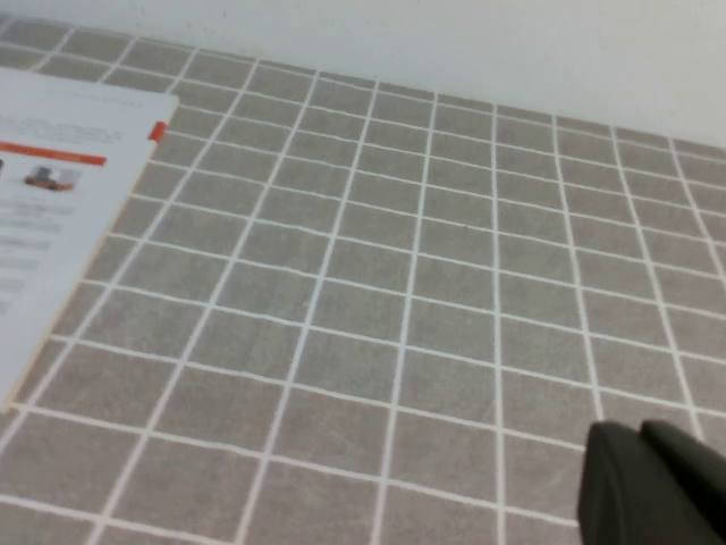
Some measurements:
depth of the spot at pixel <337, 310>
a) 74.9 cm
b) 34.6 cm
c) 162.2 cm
b) 34.6 cm
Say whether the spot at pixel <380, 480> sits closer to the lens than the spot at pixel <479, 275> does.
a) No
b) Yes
b) Yes
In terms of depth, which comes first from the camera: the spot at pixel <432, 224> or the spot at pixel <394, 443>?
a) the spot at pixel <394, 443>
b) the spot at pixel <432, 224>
a) the spot at pixel <394, 443>
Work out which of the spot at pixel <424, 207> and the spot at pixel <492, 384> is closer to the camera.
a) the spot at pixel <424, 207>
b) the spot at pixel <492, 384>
b) the spot at pixel <492, 384>
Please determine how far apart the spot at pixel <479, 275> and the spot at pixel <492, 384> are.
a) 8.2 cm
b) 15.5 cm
a) 8.2 cm
